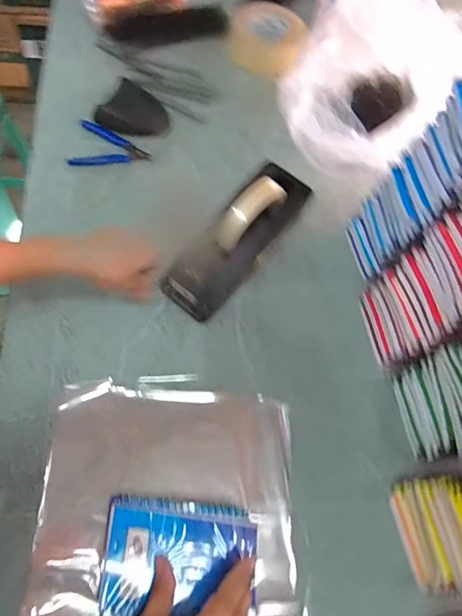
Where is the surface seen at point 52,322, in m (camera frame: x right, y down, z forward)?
(-0.219, 0.018, 0.494)

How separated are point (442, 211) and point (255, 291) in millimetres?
224

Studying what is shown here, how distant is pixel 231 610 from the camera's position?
34.1 cm

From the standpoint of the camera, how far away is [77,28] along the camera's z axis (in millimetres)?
735

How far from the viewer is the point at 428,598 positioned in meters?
0.465

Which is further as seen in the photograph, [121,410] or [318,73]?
[318,73]

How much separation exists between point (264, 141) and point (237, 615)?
618mm

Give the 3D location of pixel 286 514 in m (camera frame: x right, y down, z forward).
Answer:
(0.050, 0.209, 0.460)

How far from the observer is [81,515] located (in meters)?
0.430

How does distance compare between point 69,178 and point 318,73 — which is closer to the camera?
point 69,178

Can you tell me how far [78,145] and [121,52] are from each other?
23.5 cm

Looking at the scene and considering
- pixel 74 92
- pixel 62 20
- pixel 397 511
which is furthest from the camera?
pixel 62 20

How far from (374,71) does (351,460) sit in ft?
2.026

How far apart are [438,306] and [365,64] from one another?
19.05 inches

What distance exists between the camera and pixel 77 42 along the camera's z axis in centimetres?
72.3

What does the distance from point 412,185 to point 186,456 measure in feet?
1.333

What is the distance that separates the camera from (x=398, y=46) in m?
0.713

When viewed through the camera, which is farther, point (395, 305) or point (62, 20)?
point (62, 20)

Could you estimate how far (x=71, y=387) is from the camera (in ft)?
1.525

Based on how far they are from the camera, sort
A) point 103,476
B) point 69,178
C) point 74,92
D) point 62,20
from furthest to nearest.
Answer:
point 62,20
point 74,92
point 69,178
point 103,476

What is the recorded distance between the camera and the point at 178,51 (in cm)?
75.9

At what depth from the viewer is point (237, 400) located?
497 mm

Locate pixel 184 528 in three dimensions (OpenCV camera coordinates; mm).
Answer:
(-46, 197, 391)
